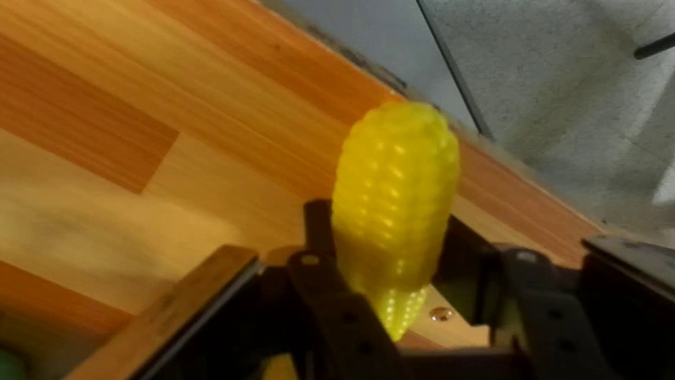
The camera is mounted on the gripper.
**Question:** how far between the spot at (297, 148) and the spot at (74, 1)
Give it in cm. Tell me briefly.
**Answer:** Around 7.2 centimeters, point to point.

**Question:** Which is closest to the camera between the spot at (490, 32) and the spot at (657, 286)? Tell me briefly.
**Answer:** The spot at (657, 286) is closer to the camera.

**Question:** Find the distance between the spot at (74, 1) and the camera. Give it in cm. Tell me briefly.
**Answer:** The camera is 12.8 centimeters from the spot at (74, 1).

**Question:** How far into the scene is the spot at (536, 267), counting from the camera? Give it in cm. Tell me briefly.
**Answer:** About 12.7 centimeters from the camera.

**Question:** Measure the spot at (536, 267) to the spot at (490, 32), straight line. Give it in cm. Tell me briefly.
**Answer:** Approximately 71.5 centimeters.

